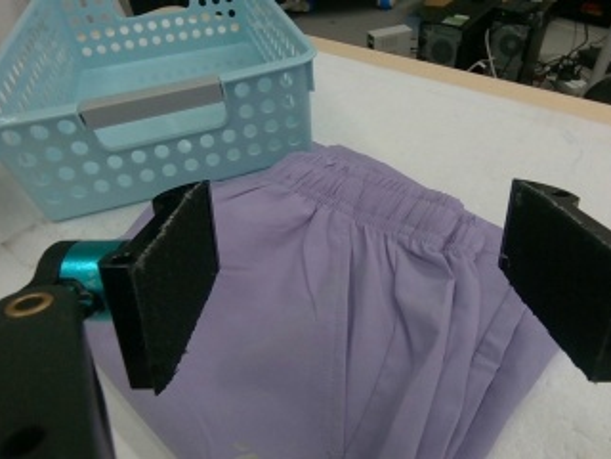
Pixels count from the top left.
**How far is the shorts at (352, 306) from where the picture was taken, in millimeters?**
204

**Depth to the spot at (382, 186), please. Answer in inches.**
9.9

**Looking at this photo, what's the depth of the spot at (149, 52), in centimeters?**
48.4

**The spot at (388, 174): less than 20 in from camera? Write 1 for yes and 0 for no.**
1

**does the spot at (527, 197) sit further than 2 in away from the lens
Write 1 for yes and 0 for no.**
1

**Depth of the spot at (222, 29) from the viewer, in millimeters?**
488

